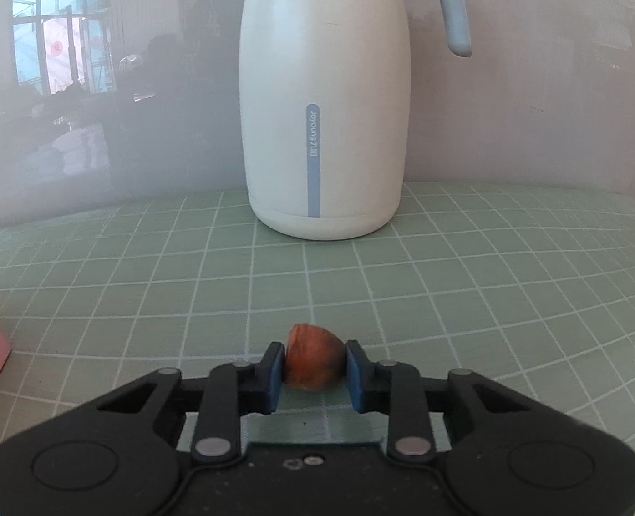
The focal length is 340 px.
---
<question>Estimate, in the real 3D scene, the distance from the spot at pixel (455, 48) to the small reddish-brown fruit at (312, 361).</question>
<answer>0.223 m.</answer>
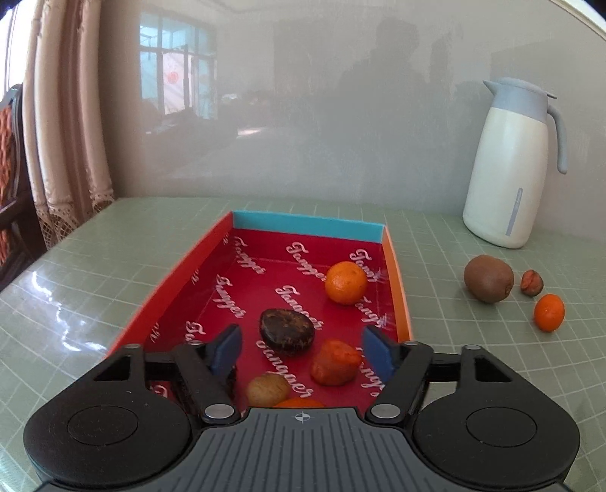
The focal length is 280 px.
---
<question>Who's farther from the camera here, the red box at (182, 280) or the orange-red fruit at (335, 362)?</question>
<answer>The red box.</answer>
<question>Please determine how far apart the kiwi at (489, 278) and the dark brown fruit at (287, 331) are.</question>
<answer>0.204 m.</answer>
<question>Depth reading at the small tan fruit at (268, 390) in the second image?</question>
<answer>0.151 m.</answer>
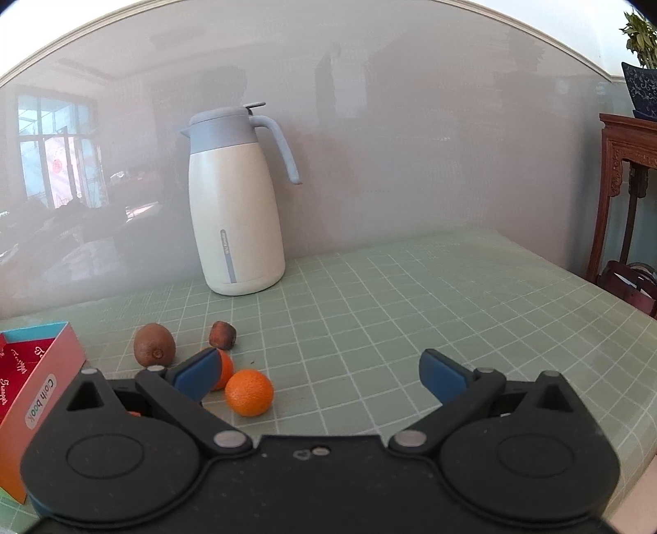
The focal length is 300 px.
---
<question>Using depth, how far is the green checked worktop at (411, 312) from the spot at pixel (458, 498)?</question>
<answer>0.319 m.</answer>
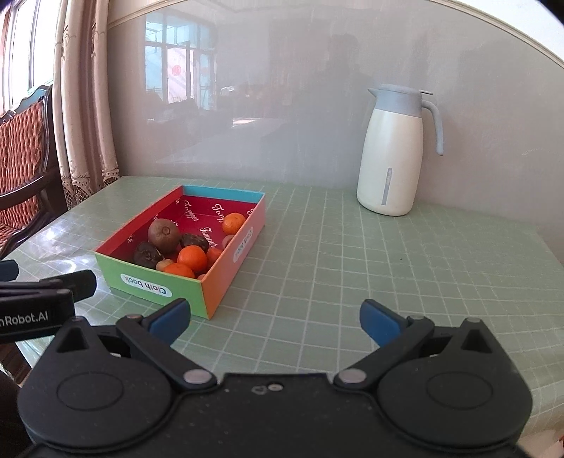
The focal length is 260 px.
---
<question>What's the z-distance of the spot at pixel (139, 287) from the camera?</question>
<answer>0.271 m.</answer>
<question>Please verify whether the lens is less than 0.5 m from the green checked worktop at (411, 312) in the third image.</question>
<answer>Yes.</answer>
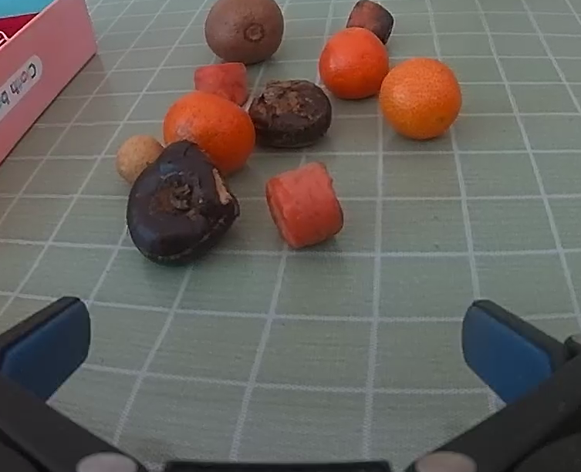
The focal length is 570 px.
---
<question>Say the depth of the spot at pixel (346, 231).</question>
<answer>0.230 m.</answer>
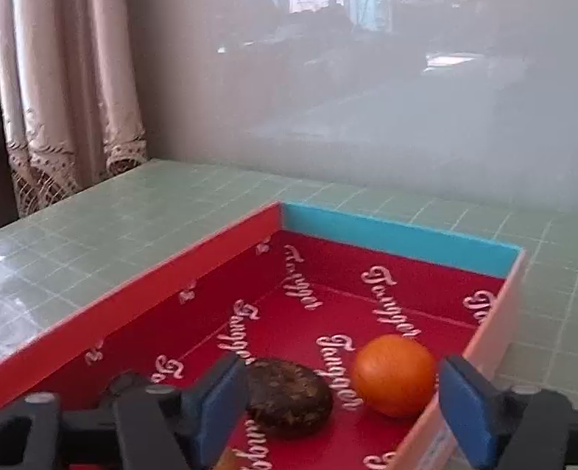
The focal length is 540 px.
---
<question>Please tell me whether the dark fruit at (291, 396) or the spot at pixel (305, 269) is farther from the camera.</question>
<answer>The spot at pixel (305, 269).</answer>
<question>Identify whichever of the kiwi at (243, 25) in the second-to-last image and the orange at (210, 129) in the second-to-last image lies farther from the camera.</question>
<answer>The kiwi.</answer>
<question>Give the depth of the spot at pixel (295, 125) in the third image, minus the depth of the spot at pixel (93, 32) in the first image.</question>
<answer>0.231 m.</answer>
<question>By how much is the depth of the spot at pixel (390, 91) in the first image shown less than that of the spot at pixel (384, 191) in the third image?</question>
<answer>0.337 m.</answer>
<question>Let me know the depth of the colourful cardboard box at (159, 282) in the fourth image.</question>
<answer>0.254 m.</answer>
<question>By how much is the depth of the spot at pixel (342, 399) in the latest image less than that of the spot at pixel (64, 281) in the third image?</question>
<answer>0.193 m.</answer>
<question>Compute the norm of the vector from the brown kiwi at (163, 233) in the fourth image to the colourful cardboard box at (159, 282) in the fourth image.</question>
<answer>0.098 m.</answer>
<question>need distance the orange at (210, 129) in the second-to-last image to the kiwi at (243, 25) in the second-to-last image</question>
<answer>0.110 m.</answer>
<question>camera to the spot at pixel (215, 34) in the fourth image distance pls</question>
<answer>0.488 m.</answer>
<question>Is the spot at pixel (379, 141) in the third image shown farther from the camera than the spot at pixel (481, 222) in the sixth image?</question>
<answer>Yes.</answer>
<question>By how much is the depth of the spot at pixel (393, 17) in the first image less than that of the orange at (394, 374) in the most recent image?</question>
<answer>0.054 m.</answer>
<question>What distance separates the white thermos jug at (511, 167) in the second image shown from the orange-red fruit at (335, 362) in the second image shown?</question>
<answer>0.362 m.</answer>
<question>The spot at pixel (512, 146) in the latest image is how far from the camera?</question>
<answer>0.470 m.</answer>
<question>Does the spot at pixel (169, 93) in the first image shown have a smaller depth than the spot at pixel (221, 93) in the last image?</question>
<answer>Yes.</answer>
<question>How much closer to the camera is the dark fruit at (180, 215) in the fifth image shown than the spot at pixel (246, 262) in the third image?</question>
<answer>0.186 m.</answer>
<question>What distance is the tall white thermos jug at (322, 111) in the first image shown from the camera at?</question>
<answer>0.196 m.</answer>
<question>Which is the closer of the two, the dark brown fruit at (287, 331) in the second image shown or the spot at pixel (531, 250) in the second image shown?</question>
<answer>The dark brown fruit at (287, 331) in the second image shown.</answer>
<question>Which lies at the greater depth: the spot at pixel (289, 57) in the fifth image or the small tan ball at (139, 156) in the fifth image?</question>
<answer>The spot at pixel (289, 57) in the fifth image.</answer>
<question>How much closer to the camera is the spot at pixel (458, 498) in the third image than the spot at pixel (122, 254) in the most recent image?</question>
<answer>0.398 m.</answer>
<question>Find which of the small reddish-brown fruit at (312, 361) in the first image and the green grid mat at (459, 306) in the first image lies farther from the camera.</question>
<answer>The green grid mat.</answer>
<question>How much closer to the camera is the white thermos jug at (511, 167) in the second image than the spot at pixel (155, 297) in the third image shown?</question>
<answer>0.141 m.</answer>
